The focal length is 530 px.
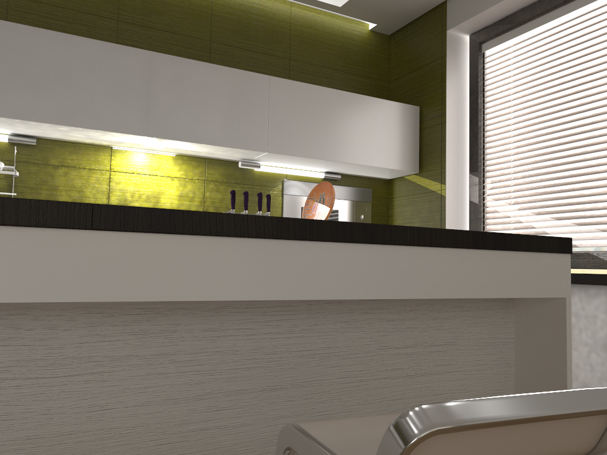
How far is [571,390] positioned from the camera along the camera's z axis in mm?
733

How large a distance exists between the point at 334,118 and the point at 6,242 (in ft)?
7.62

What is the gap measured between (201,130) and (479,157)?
5.40ft

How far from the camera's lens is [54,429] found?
1179mm

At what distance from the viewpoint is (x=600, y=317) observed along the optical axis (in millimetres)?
2271

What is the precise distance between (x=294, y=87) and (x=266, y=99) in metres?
0.20

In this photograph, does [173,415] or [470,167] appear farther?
[470,167]

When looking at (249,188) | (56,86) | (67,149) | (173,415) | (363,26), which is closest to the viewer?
(173,415)

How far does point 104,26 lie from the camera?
2825 millimetres

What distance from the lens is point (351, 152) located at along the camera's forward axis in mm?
3125

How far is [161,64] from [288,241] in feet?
5.73

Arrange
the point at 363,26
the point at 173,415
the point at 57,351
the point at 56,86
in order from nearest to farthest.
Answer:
the point at 57,351 < the point at 173,415 < the point at 56,86 < the point at 363,26

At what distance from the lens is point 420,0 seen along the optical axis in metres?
3.24

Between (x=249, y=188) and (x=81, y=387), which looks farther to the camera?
(x=249, y=188)

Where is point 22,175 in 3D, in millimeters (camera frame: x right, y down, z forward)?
(-1391, -260, 2605)

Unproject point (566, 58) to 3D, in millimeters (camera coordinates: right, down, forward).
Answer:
(5462, -3504, 10921)

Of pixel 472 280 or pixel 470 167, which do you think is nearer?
pixel 472 280

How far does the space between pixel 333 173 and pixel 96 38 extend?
158 centimetres

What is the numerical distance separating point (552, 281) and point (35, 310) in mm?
1481

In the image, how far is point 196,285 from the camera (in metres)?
1.14

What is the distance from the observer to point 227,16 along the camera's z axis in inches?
124

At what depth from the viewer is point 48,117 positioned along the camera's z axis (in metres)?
2.37

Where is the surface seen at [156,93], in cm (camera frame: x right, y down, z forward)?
(-73, -66, 260)
